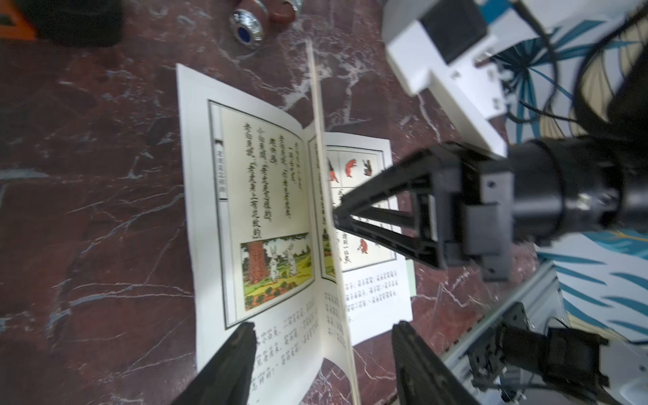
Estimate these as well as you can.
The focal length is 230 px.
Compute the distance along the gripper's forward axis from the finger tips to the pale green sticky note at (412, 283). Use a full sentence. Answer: The along-axis distance from the fingertips to the pale green sticky note at (412, 283) works out to 7.9 in.
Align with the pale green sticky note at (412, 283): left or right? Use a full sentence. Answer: To line up with the pale green sticky note at (412, 283), the gripper must shift right.
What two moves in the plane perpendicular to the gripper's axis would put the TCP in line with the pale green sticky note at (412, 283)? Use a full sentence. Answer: The alignment correction needed for the pale green sticky note at (412, 283) in the end effector's frame is 5.6 in to the right and 7.1 in down.
